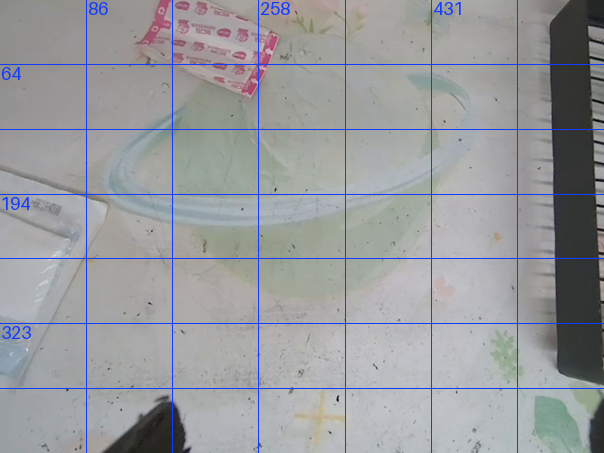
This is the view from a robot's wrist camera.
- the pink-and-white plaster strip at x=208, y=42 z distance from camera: 330mm.
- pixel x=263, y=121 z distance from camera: 321mm.
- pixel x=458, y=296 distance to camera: 300mm.
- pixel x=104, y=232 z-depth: 309mm.
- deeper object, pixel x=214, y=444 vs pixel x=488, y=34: Pixel x=488, y=34.
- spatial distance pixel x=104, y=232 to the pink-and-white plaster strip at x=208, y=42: 147mm.
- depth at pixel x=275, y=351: 296mm.
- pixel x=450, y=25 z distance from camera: 335mm.
